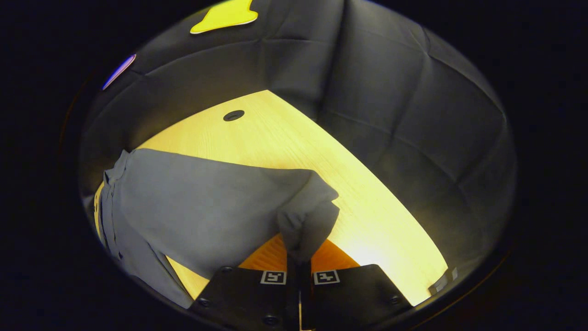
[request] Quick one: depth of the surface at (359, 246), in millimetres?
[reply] 127 millimetres
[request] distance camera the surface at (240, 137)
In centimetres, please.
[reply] 24.6 centimetres
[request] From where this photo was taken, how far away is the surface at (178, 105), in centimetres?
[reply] 29.3 centimetres
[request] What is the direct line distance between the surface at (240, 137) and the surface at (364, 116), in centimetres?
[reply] 35.6 centimetres
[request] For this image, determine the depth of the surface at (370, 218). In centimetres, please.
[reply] 14.6 centimetres
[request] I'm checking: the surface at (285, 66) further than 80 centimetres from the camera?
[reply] no
